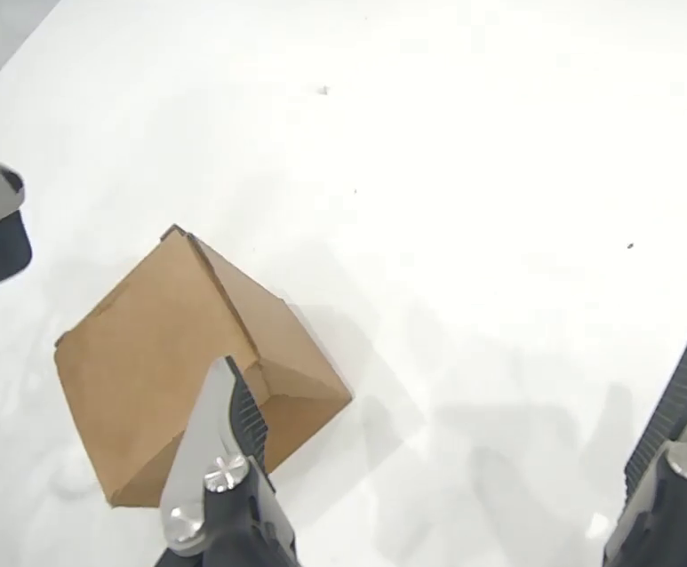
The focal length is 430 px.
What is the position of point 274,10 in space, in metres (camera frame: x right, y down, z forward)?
(-0.060, -0.253, 0.431)

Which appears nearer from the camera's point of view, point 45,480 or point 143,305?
point 143,305

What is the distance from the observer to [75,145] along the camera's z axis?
18.21 inches

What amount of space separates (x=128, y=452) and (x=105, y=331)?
0.198ft

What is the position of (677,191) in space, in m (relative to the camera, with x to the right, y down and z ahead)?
(0.179, -0.052, 0.201)

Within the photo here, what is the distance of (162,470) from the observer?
17.5 centimetres

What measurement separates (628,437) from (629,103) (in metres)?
0.200

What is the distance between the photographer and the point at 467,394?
203 millimetres

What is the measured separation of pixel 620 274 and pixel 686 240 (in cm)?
3.8

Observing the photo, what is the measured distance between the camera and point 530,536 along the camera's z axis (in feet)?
0.536

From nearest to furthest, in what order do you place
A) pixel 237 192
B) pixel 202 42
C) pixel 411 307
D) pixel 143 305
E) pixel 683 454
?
pixel 683 454 → pixel 143 305 → pixel 411 307 → pixel 237 192 → pixel 202 42

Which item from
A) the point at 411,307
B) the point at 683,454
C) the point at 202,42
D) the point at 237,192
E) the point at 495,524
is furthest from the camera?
the point at 202,42

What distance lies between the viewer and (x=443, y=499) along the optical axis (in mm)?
186

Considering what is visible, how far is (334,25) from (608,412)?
0.371 m

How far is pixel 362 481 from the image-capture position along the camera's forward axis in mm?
206

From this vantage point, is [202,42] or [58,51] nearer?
[202,42]

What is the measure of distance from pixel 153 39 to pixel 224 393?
1.671ft

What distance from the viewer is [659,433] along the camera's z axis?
7.3 centimetres

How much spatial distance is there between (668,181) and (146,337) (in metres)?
0.270

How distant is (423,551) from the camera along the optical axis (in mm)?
180

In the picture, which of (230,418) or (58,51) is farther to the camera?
(58,51)

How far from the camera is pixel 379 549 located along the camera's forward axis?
0.618 ft

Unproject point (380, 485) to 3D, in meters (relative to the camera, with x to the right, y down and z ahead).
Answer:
(0.019, 0.099, 0.201)
